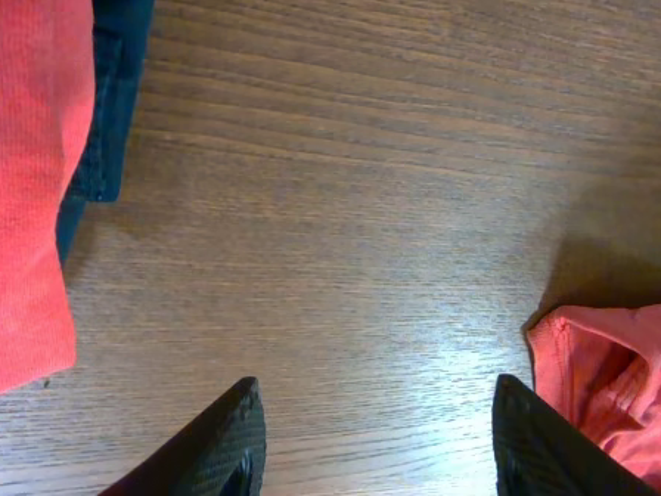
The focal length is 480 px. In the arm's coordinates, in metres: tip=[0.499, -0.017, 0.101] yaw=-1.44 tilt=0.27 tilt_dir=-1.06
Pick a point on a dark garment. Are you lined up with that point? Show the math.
Dark garment: at (126, 21)
Going straight down, the gripper lands at: (313, 221)
Gap right in the image: about -0.054 m
Gap up in the image: about 0.073 m
Image right, in the arm's axes = (cos(yaw), sin(yaw)) = (cos(-1.44), sin(-1.44)) = (0.130, -0.991)
Image up, in the arm's axes = (-sin(yaw), cos(yaw)) = (0.991, 0.130)
Move = gap right * image right + gap up * image up = -0.054 * (0.130, -0.991) + 0.073 * (0.991, 0.130) = (0.065, 0.063) m
Target = tip + move = (0.499, -0.017) + (0.065, 0.063) = (0.564, 0.046) m
Distance to move = sqrt(0.065^2 + 0.063^2) = 0.091 m
Lined up (within 0.02 m)? 0.091 >= 0.02, so no
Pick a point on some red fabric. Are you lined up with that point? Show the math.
Red fabric: at (2, 83)
Going straight down, the gripper lands at: (313, 221)
Gap right in the image: about -0.065 m
Gap up in the image: about 0.059 m
Image right, in the arm's axes = (cos(yaw), sin(yaw)) = (cos(-1.44), sin(-1.44)) = (0.130, -0.991)
Image up, in the arm's axes = (-sin(yaw), cos(yaw)) = (0.991, 0.130)
Move = gap right * image right + gap up * image up = -0.065 * (0.130, -0.991) + 0.059 * (0.991, 0.130) = (0.050, 0.072) m
Target = tip + move = (0.499, -0.017) + (0.050, 0.072) = (0.549, 0.055) m
Distance to move = sqrt(0.050^2 + 0.072^2) = 0.088 m
Lined up (within 0.02 m)? 0.088 >= 0.02, so no
